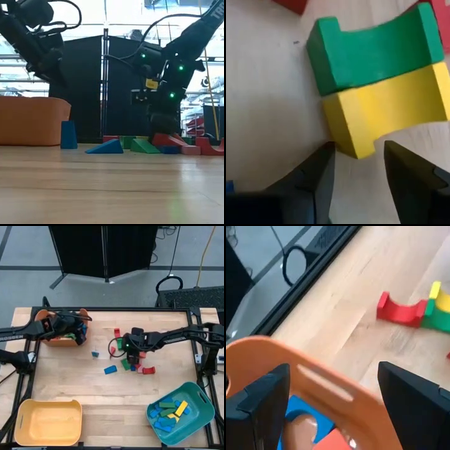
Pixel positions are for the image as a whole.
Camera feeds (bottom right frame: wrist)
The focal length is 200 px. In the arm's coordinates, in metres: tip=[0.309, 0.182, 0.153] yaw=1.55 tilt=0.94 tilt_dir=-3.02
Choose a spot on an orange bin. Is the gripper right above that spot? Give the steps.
Orange bin: at (299, 378)
Spot straight below the gripper: (348, 424)
Gap right in the picture ≈ -0.045 m
Gap up in the picture ≈ 0.040 m
Picture right, in the arm's axes = (cos(yaw), sin(yaw)) = (cos(1.55), sin(1.55)) = (0.021, 1.000)
Picture up, in the arm's axes = (-sin(yaw), cos(yaw)) = (-1.000, 0.021)
Move = gap right · picture right + gap up · picture up = -0.045 · (0.021, 1.000) + 0.040 · (-1.000, 0.021) = (-0.041, -0.044) m
New position = tip + move = (0.309, 0.182) + (-0.041, -0.044) = (0.268, 0.138) m
Length of the move = √((-0.041)² + (-0.044)²) = 0.060 m
Lined up (within 0.02 m)? 0.060 ≥ 0.02, so no
